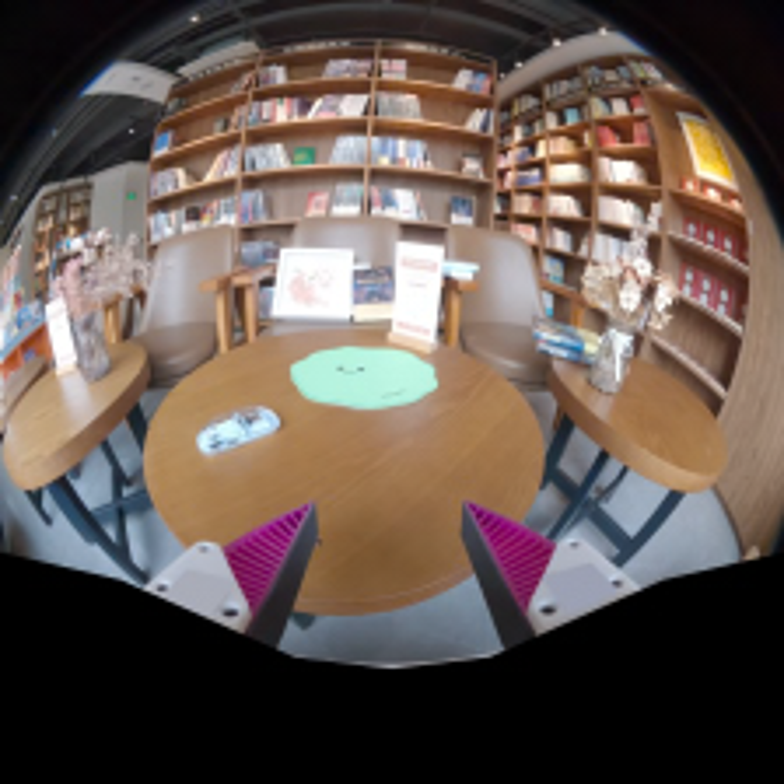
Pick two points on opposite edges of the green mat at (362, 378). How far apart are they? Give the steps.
Physical size ≈ 24.5 cm
Edge pixels: (292, 378), (435, 378)
Size in the image = 435 − 292 = 143 px
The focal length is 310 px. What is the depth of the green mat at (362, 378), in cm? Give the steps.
Depth = focal length × physical size ÷ size in the image = 310 × 24.5 ÷ 143 = 53.1 cm
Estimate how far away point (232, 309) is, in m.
1.032
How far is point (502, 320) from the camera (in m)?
1.245
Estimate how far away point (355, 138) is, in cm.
148.9
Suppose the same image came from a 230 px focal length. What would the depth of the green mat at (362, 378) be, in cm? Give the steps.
Depth = focal length × physical size ÷ size in the image = 230 × 24.5 ÷ 143 = 39.4 cm
